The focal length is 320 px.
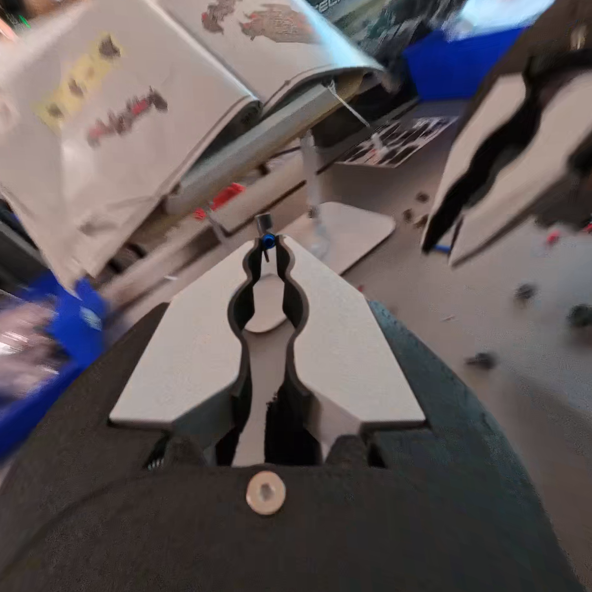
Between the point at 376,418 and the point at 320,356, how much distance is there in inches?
0.73

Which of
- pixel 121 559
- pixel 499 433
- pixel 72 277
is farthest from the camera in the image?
pixel 72 277

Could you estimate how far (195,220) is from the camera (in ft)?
6.238

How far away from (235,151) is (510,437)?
29.1 cm

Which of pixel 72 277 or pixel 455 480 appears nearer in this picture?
pixel 455 480

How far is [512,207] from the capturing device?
0.156 meters

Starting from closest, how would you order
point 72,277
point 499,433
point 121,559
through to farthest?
point 121,559 < point 499,433 < point 72,277

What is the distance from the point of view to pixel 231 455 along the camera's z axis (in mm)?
271

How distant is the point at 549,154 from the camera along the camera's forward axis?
0.147 metres

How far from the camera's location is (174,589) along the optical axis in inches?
1.65

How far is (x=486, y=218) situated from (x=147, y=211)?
9.68 inches

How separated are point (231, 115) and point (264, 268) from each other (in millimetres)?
214

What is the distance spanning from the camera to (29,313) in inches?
18.78

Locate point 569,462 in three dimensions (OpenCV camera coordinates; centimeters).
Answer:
(14.4, 8.7, 19.1)

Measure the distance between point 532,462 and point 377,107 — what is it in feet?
2.258

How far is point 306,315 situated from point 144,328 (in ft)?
0.146

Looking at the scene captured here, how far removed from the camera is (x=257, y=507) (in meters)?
0.053

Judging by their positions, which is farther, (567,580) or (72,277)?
(72,277)

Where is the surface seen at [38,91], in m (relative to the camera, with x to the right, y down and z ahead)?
(-0.245, -0.194, 0.263)

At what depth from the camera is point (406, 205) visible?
41.7cm

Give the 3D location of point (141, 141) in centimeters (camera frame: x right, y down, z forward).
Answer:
(-13.9, -13.9, 26.0)

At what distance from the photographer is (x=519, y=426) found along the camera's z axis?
0.211 meters
